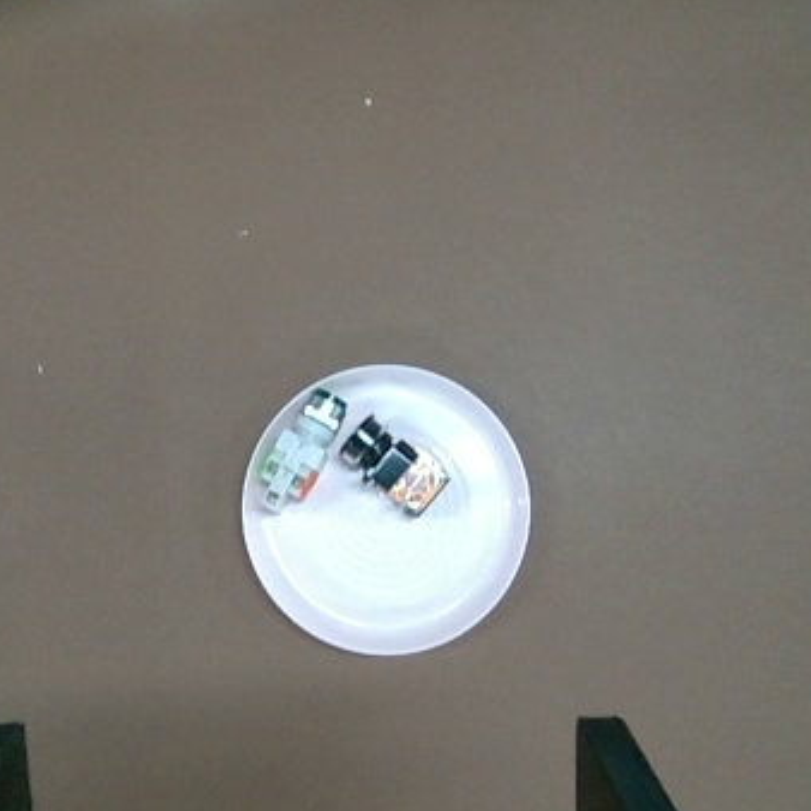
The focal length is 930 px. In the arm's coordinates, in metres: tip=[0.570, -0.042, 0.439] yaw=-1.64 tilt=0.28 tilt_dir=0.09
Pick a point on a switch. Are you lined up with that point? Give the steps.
Switch: at (401, 473)
Going straight down, the gripper lands at: (374, 602)
Offset right in the picture ≈ 0.019 m
Offset up in the picture ≈ 0.082 m
Picture right, in the arm's axes = (cos(yaw), sin(yaw)) = (cos(-1.64), sin(-1.64)) = (-0.069, -0.998)
Picture up, in the arm's axes = (-sin(yaw), cos(yaw)) = (0.998, -0.069)
Move = offset right * picture right + offset up * picture up = 0.019 * (-0.069, -0.998) + 0.082 * (0.998, -0.069) = (0.081, -0.025) m
New position = tip + move = (0.570, -0.042) + (0.081, -0.025) = (0.651, -0.067) m
Length of the move = sqrt(0.081^2 + (-0.025)^2) = 0.085 m
Lined up (within 0.02 m)? 0.085 >= 0.02, so no
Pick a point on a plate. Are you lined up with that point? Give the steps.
Plate: at (382, 589)
Going straight down, the gripper lands at: (374, 602)
Offset right in the picture ≈ 0.005 m
Offset up in the picture ≈ 0.008 m
Picture right, in the arm's axes = (cos(yaw), sin(yaw)) = (cos(-1.64), sin(-1.64)) = (-0.069, -0.998)
Picture up, in the arm's axes = (-sin(yaw), cos(yaw)) = (0.998, -0.069)
Move = offset right * picture right + offset up * picture up = 0.005 * (-0.069, -0.998) + 0.008 * (0.998, -0.069) = (0.008, -0.006) m
New position = tip + move = (0.570, -0.042) + (0.008, -0.006) = (0.578, -0.048) m
Length of the move = sqrt(0.008^2 + (-0.006)^2) = 0.010 m
Lined up (within 0.02 m)? 0.010 < 0.02, so yes
